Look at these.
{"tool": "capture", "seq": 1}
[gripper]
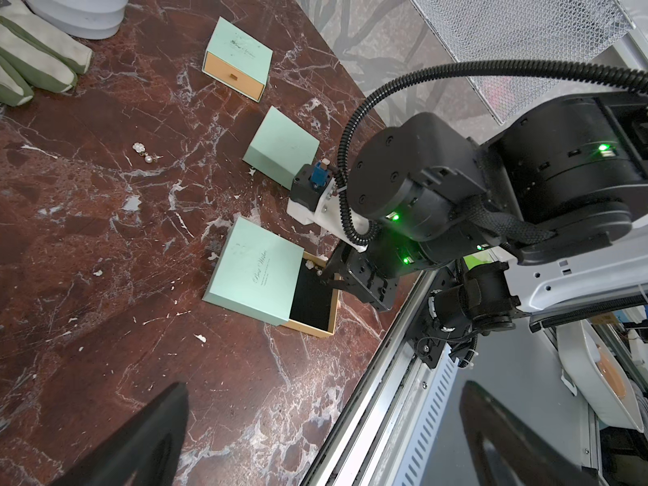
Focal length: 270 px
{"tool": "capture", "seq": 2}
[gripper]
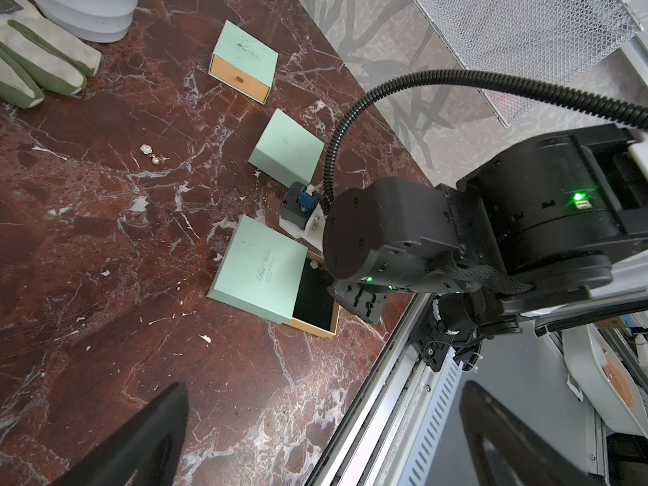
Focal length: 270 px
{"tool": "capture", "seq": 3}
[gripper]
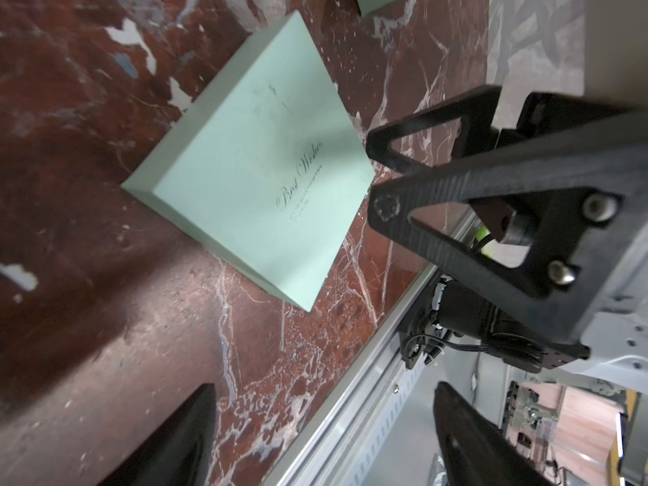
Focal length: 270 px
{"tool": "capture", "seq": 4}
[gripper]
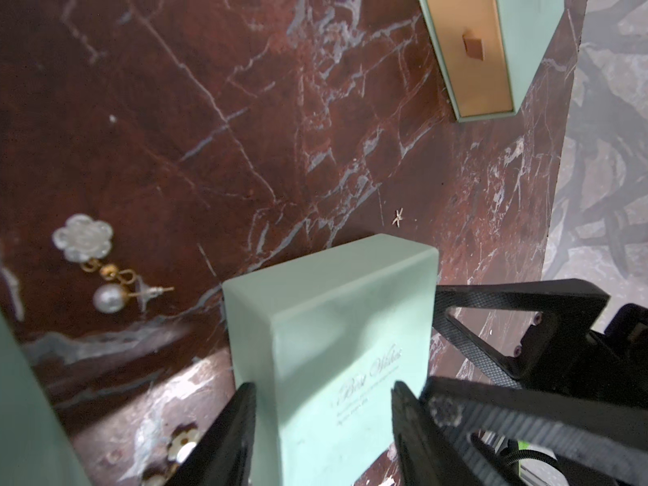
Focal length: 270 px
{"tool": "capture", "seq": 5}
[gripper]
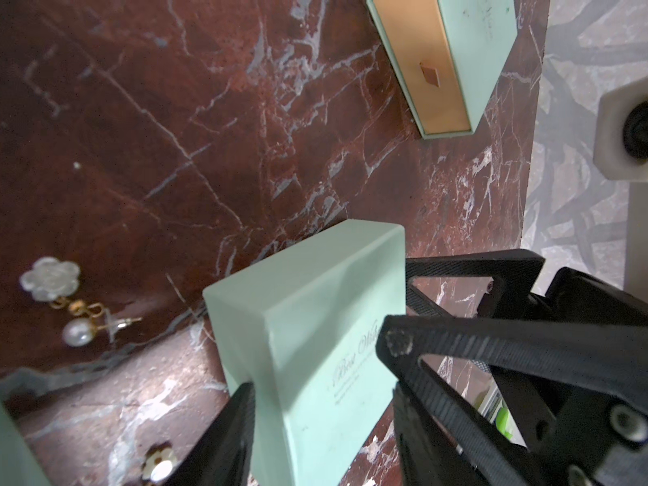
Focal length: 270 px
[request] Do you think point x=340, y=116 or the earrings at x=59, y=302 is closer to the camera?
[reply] the earrings at x=59, y=302
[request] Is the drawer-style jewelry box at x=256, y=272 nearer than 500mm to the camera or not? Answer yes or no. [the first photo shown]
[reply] yes
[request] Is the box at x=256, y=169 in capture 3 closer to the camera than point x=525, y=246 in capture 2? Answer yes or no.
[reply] yes
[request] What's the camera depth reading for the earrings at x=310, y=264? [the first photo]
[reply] 371mm
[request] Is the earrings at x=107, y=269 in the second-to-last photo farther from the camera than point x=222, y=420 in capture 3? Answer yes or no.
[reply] no
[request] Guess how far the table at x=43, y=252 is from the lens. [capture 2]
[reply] 248mm
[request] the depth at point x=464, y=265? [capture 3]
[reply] 97mm
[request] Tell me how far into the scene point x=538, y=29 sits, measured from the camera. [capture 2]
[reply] 477mm
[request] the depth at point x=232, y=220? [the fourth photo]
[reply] 101mm
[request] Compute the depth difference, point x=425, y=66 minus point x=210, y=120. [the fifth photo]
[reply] 52mm
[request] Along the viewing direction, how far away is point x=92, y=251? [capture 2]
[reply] 267mm
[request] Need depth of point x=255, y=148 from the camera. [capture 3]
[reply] 106mm
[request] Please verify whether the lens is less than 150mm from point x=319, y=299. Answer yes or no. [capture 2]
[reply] no
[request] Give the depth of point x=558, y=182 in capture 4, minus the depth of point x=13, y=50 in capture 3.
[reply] 359mm
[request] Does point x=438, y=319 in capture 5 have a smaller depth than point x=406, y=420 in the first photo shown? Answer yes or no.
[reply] yes
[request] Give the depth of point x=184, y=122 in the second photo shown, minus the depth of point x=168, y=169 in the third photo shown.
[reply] 287mm
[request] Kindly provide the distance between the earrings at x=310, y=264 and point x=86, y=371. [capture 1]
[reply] 243mm
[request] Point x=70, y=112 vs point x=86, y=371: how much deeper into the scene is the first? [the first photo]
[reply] 67mm
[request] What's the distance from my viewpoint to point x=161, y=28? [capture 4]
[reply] 77mm
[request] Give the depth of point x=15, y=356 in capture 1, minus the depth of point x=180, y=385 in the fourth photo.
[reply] 116mm
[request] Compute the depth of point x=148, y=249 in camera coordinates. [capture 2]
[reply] 294mm
